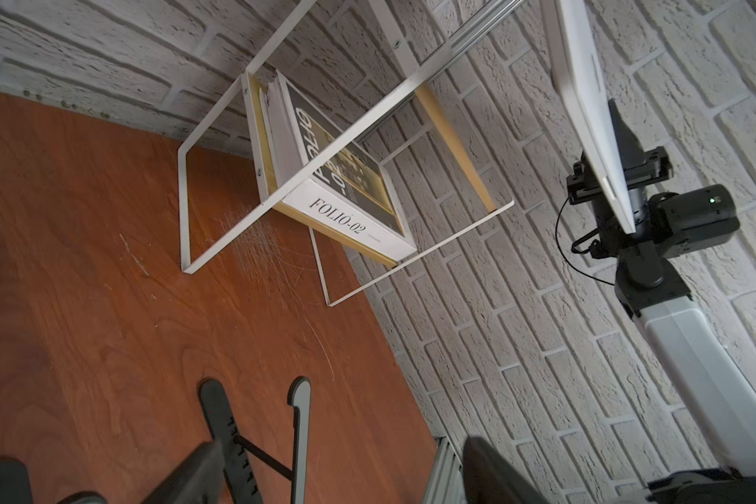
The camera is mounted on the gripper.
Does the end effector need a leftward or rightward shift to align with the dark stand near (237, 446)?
left

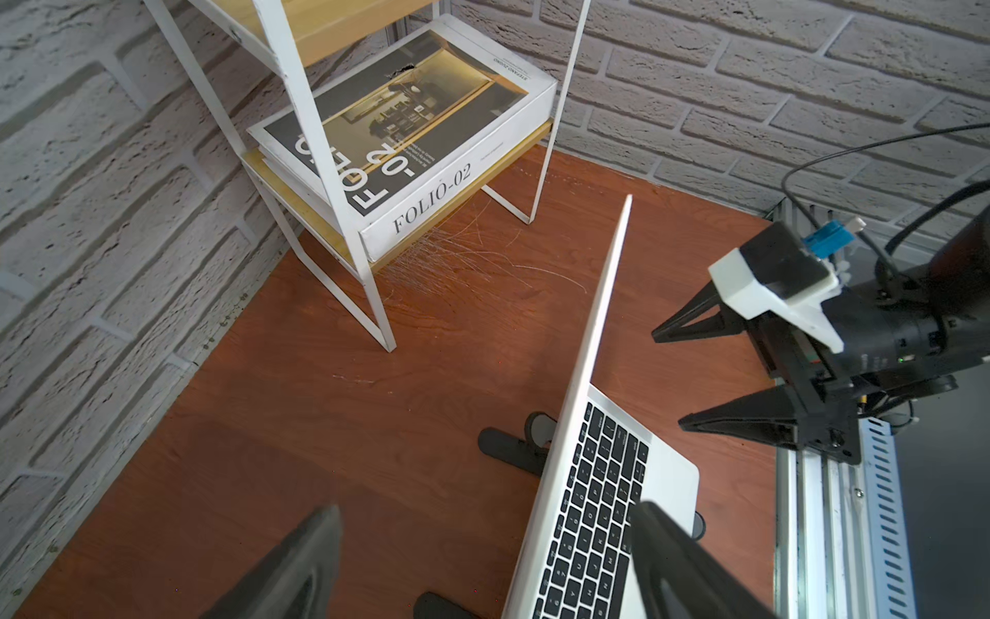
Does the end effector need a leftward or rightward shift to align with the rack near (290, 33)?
left

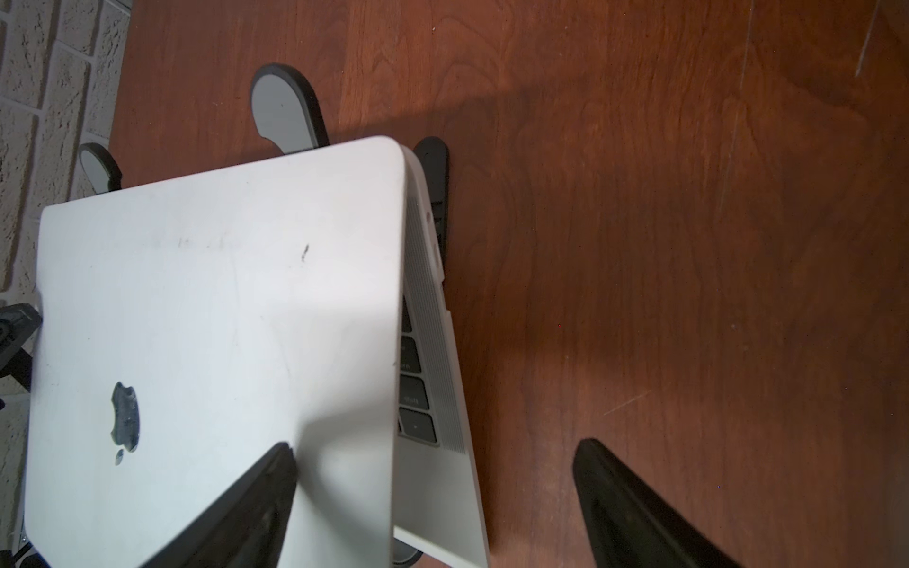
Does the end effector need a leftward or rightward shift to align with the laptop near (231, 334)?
left

